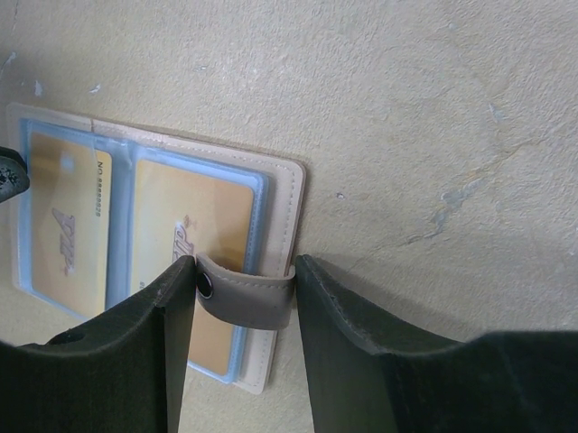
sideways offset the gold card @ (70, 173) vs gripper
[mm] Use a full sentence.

The side-to-side move that centers the gripper on the gold card @ (70, 173) is 85 millimetres left.

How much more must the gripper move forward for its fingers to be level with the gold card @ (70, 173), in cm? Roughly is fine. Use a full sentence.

Counting only the direction the gripper points, the gold card @ (70, 173) is ahead of the jaw tips by 5 centimetres.

